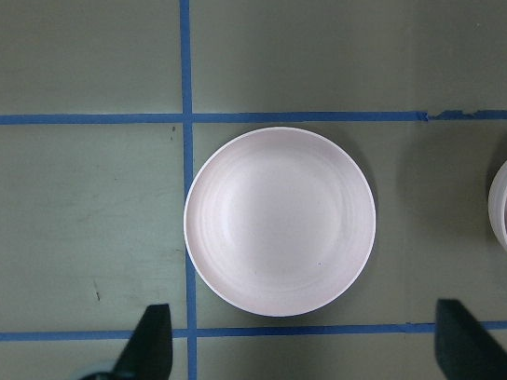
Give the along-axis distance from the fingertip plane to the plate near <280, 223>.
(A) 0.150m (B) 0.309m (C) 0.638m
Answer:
B
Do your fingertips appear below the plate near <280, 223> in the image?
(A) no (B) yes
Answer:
B
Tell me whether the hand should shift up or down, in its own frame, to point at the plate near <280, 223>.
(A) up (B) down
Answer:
B
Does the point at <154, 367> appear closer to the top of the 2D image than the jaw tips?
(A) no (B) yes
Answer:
A
